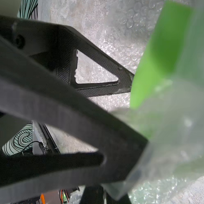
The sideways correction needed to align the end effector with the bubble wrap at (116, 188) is 0.7 cm to the right.
